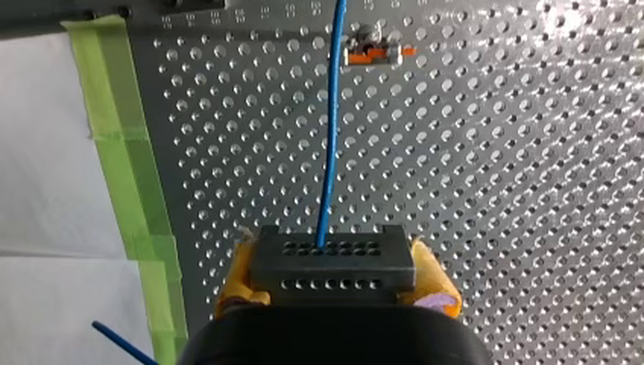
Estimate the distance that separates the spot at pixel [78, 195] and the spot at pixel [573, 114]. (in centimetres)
Around 43.6 cm.

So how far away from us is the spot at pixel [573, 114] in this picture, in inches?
Around 14.3 in.

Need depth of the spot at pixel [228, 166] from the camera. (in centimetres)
Around 40.4 cm.

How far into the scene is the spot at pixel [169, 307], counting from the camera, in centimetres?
Around 46.4 cm.

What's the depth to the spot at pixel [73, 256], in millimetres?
Around 453 mm.

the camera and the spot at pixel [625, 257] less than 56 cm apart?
Yes.

